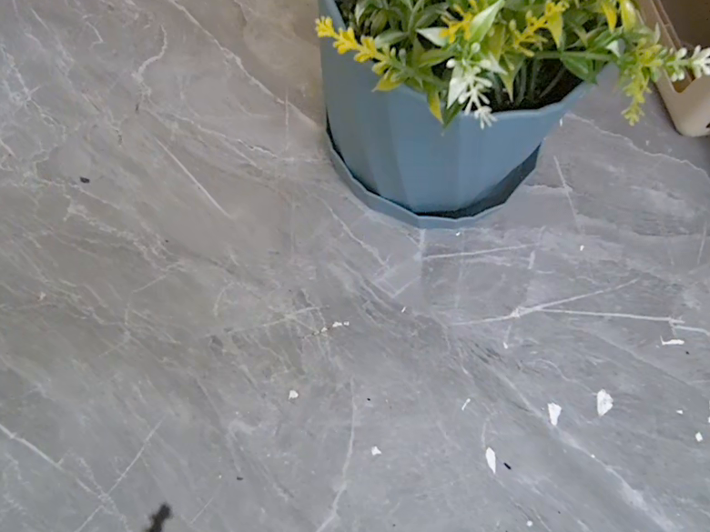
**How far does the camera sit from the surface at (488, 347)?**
around 0.337m

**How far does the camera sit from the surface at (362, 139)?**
around 0.300m

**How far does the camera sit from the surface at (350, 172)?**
around 0.344m

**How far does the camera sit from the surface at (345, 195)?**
around 0.358m

